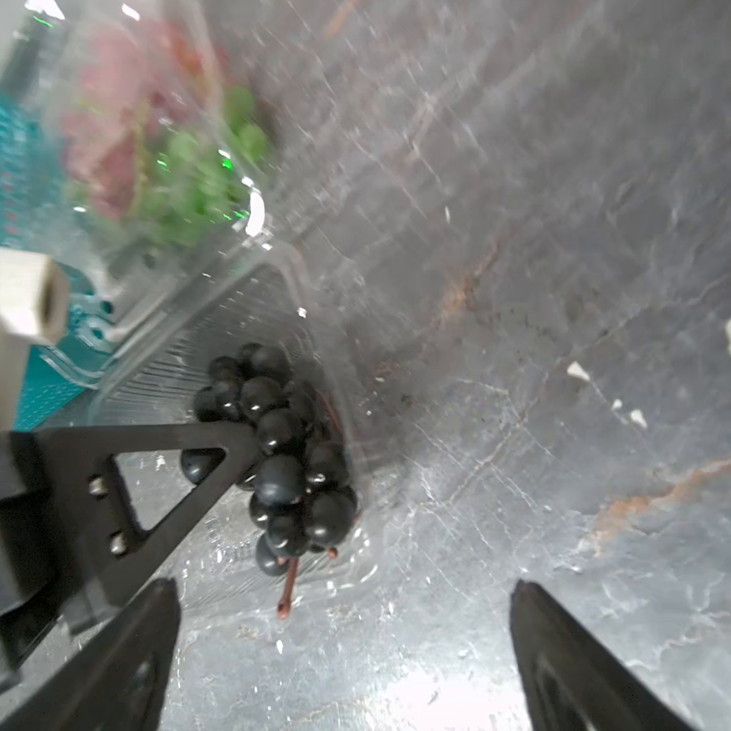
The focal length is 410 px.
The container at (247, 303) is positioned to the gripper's left.
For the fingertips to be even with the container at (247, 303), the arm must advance 0.183 metres.
